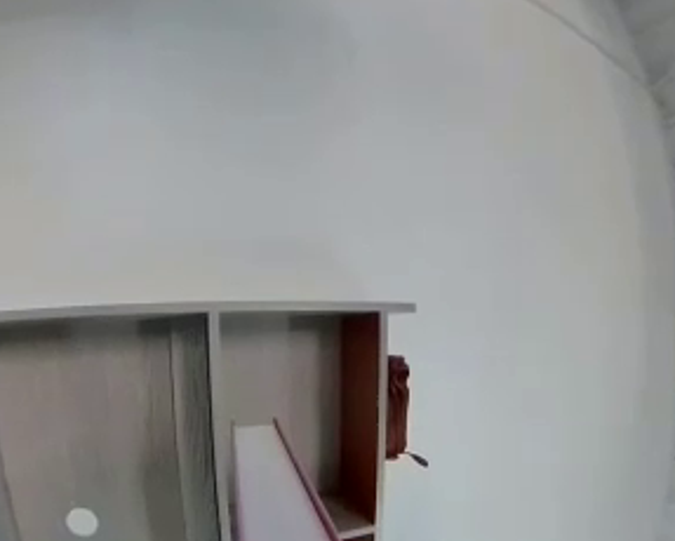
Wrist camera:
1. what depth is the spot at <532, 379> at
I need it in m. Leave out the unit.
0.292
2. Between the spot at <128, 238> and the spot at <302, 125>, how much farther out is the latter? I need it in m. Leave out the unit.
0.045
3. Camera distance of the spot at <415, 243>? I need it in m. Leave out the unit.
0.273
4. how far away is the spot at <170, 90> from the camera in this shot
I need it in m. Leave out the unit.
0.235
